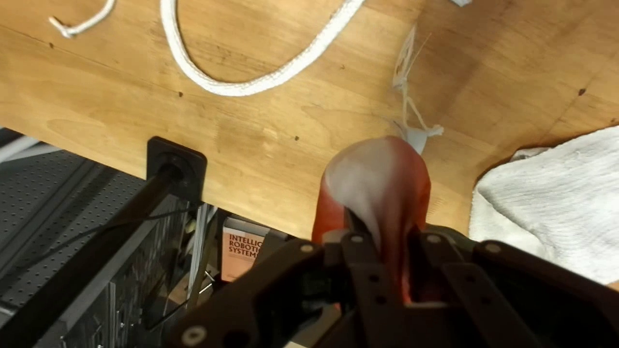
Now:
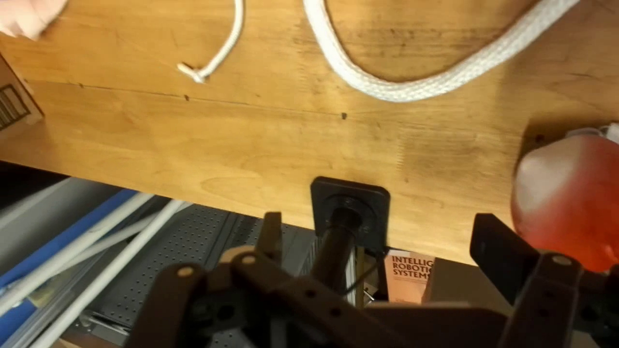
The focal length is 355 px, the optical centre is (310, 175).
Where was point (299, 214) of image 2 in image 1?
[135, 165]
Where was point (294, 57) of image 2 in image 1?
[149, 42]
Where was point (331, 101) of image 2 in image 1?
[172, 81]
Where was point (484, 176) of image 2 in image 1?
[267, 157]
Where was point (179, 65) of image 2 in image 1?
[50, 17]
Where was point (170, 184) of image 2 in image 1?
[16, 116]
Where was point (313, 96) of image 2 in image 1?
[159, 74]
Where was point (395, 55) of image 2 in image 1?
[218, 63]
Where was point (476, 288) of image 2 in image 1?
hidden
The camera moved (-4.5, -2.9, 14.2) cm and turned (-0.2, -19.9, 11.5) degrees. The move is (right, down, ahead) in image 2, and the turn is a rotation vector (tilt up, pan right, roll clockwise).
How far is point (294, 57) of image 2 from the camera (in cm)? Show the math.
In image 1: (149, 42)
Lens distortion: small
Corrected for the turn = (149, 42) rotated by (0.2, 19.9, -11.5) degrees = (261, 73)
Shift in x = 261 - 294 = -33 px
Pixels from centre = 261 - 310 = -49 px
Depth = (focal length * move right - pixels from centre * move ahead) / shift = (355 * (-4.5) - (-49) * 14.2) / (-33) = (-1597.5 - (-695.8)) / (-33) = -901.7 / (-33) = 27.3 cm
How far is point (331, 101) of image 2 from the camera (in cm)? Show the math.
In image 1: (172, 81)
Lens distortion: small
Corrected for the turn = (172, 81) rotated by (0.2, 19.9, -11.5) degrees = (286, 102)
Shift in x = 286 - 331 = -45 px
Pixels from centre = 286 - 310 = -24 px
Depth = (focal length * move right - pixels from centre * move ahead) / shift = (355 * (-4.5) - (-24) * 14.2) / (-45) = (-1597.5 - (-340.8)) / (-45) = -1256.7 / (-45) = 27.9 cm
